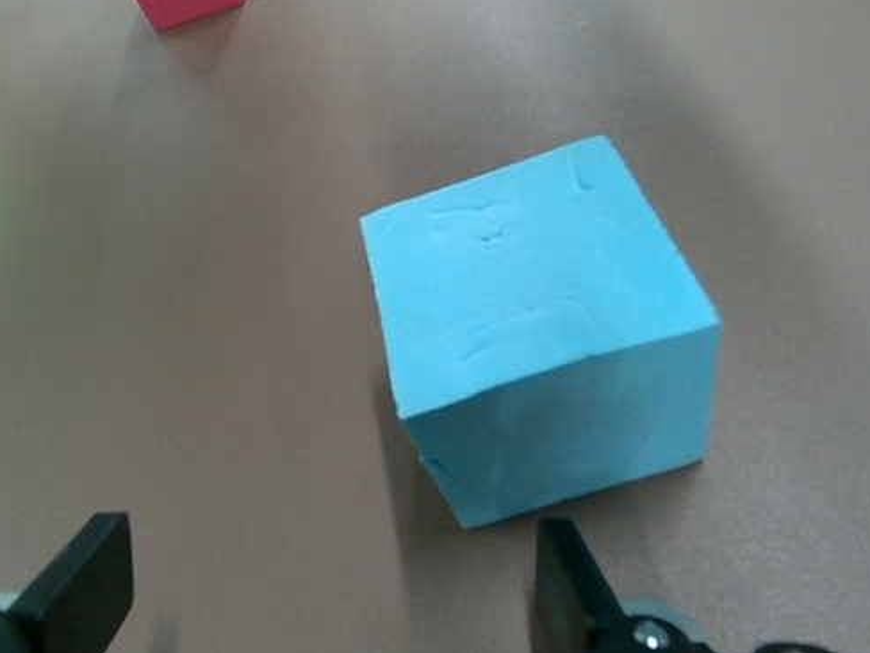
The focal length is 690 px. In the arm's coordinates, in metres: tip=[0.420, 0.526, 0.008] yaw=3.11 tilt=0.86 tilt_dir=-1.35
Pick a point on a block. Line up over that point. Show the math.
Block: at (535, 323)
Spot straight below the gripper: (366, 560)
Error right in the picture ~ 0.054 m
Error up in the picture ~ 0.023 m
Picture right, in the arm's axes = (cos(yaw), sin(yaw)) = (cos(3.11), sin(3.11)) = (-1.000, 0.032)
Picture up, in the arm's axes = (-sin(yaw), cos(yaw)) = (-0.032, -1.000)
Move = error right * picture right + error up * picture up = 0.054 * (-1.000, 0.032) + 0.023 * (-0.032, -1.000) = (-0.055, -0.021) m
Goal = tip + move = (0.420, 0.526) + (-0.055, -0.021) = (0.365, 0.505) m
Length of the move = sqrt((-0.055)**2 + (-0.021)**2) = 0.059 m
Lined up already (within 0.02 m)? 0.059 >= 0.02, so no
